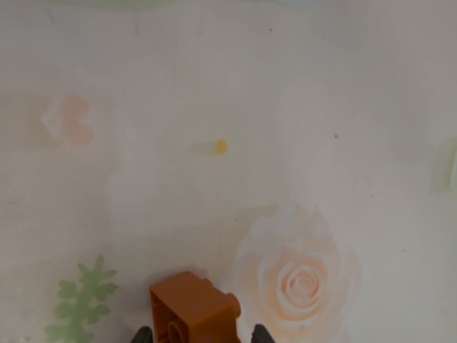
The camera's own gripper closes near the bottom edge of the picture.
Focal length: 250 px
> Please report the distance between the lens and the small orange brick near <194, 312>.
Somewhere near 8.4 centimetres.
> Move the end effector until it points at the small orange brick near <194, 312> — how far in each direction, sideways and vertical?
Roughly 0.3 centimetres left and 1.9 centimetres up.
